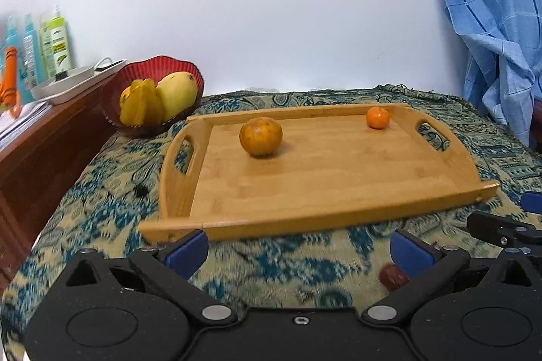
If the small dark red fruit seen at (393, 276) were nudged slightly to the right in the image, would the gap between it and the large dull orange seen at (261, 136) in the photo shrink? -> no
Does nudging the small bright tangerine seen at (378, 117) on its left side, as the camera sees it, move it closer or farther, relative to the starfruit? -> farther
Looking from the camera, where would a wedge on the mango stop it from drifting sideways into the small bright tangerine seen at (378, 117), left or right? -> right
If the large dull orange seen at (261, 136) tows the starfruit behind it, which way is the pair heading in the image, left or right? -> right
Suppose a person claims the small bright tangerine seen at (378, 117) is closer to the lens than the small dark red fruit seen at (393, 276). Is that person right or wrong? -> wrong
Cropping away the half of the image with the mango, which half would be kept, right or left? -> right
